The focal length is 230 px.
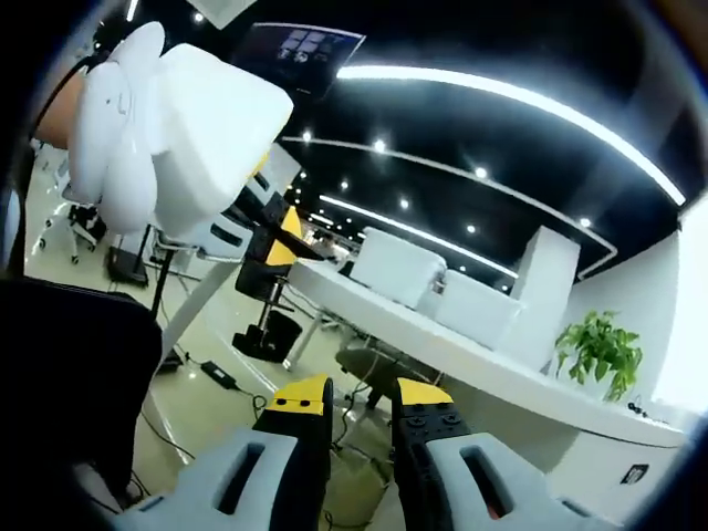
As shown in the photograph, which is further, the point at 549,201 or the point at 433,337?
the point at 549,201

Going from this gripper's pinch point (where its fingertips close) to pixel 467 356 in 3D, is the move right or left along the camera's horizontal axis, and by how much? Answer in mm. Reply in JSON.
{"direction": "right", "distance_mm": 65}

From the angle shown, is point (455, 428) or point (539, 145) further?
point (539, 145)

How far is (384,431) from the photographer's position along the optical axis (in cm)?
115.2

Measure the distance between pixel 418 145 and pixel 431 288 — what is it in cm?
268.6

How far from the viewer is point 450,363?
0.156 meters

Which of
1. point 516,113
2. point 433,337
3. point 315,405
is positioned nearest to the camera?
point 315,405

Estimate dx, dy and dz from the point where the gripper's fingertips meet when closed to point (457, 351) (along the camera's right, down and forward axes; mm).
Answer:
(58, 8, 29)

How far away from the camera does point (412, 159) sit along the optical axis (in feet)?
10.643

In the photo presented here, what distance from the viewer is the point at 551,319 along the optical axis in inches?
87.35

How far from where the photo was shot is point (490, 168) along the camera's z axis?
2.649m

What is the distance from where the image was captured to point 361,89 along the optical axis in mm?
2429

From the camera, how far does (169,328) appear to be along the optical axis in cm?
55.7

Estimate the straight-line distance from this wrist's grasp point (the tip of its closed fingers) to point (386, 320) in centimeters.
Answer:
5.6

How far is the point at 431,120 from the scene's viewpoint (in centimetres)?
245.8

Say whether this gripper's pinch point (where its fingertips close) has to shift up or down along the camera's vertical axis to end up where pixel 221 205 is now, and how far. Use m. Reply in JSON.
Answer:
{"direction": "up", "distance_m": 0.073}

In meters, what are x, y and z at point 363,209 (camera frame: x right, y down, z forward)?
(-0.032, -1.318, 5.270)

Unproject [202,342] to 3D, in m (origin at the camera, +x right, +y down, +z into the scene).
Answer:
(-0.978, 0.456, 1.109)

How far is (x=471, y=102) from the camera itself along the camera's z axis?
1910 millimetres

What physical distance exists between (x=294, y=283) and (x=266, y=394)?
3.705 ft

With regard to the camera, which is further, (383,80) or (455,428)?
(383,80)

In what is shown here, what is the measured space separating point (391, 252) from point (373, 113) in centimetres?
271.4

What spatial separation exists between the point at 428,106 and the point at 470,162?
0.973 meters

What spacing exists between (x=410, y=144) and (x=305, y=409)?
11.733 feet

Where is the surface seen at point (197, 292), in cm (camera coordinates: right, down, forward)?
(-53.1, 8.2, 60.0)

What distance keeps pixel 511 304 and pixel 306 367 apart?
1.473 m

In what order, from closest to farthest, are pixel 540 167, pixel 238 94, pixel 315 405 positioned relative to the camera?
pixel 238 94
pixel 315 405
pixel 540 167
